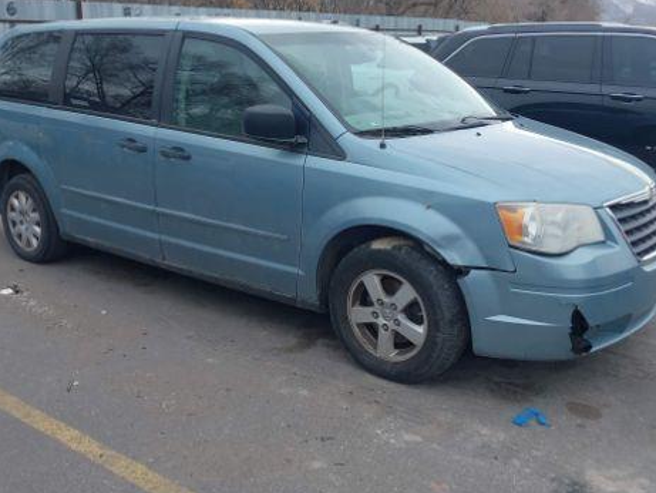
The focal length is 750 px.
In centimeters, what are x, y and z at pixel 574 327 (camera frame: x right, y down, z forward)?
(111, 36, 346)

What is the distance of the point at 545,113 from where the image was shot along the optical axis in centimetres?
747

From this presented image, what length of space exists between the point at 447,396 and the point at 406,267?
67 cm

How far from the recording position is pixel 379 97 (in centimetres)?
427

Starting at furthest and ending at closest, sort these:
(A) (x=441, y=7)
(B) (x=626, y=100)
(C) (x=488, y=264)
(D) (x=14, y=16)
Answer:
(A) (x=441, y=7) → (D) (x=14, y=16) → (B) (x=626, y=100) → (C) (x=488, y=264)

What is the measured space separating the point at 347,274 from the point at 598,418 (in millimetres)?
1338

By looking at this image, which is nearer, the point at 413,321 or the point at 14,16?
the point at 413,321

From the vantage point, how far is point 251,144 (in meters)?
4.11

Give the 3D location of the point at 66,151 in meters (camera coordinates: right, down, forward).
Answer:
(-1.78, -0.64, 5.03)

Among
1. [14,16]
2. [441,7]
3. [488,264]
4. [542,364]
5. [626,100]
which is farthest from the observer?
[441,7]

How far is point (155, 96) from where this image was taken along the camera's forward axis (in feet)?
14.9

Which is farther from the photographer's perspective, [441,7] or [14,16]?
[441,7]

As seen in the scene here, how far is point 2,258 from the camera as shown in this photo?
5742 mm

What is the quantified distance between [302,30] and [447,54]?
3905mm

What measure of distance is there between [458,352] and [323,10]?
22.8 m

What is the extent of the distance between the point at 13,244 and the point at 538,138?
12.9ft

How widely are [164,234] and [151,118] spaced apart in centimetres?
71

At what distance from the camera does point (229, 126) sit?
166 inches

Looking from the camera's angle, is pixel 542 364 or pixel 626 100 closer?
pixel 542 364

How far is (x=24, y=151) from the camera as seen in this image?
5.33m

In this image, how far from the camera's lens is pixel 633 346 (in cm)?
430

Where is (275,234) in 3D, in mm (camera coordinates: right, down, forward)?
(-285, -66, 4050)

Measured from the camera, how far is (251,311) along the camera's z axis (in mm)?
4709
